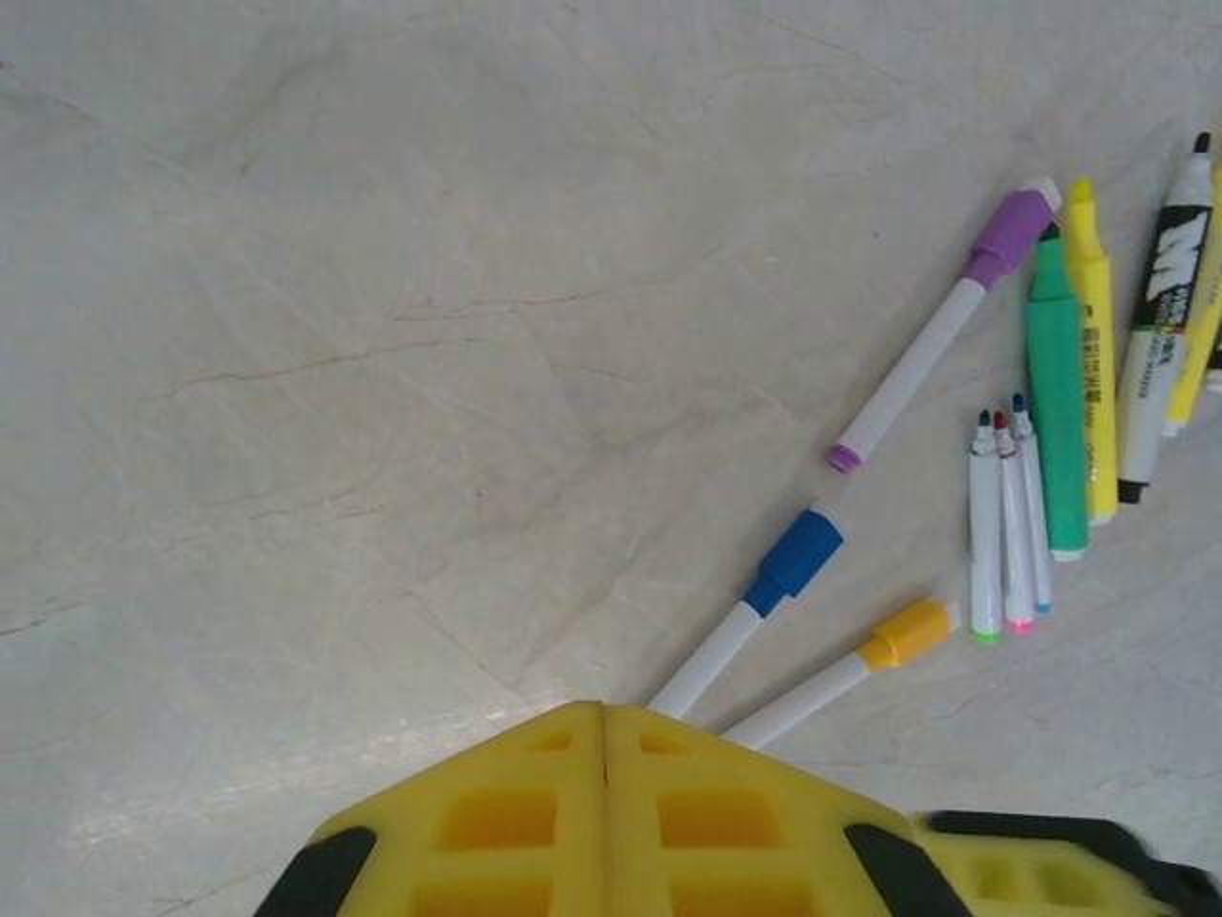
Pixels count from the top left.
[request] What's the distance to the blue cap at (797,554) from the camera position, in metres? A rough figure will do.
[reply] Roughly 0.22 m.
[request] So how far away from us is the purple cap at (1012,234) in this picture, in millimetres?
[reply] It's roughly 232 mm from the lens.
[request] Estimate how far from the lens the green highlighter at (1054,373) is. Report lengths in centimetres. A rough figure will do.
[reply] I'd say 25 cm.
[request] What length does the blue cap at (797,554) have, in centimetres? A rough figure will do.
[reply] I'd guess 3 cm.
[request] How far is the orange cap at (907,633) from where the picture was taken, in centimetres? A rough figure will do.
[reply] Roughly 25 cm from the viewpoint.
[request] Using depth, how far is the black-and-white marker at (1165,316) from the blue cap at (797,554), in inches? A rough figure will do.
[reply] Best guess: 7 in.
